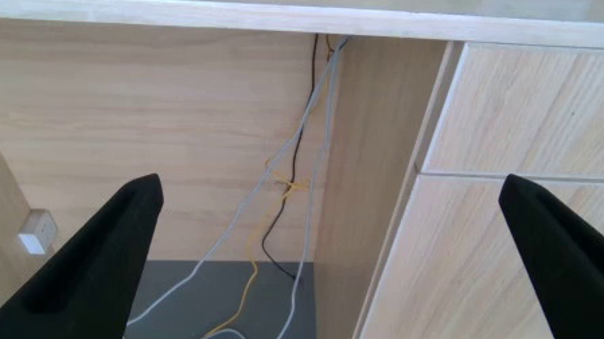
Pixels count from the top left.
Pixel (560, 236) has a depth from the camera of 10.4 cm.
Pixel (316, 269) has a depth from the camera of 122.3 cm.
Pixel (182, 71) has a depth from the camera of 92.6 cm.
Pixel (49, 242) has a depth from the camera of 116.6 cm.
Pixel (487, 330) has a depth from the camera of 61.9 cm.
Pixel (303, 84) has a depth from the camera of 94.0 cm.
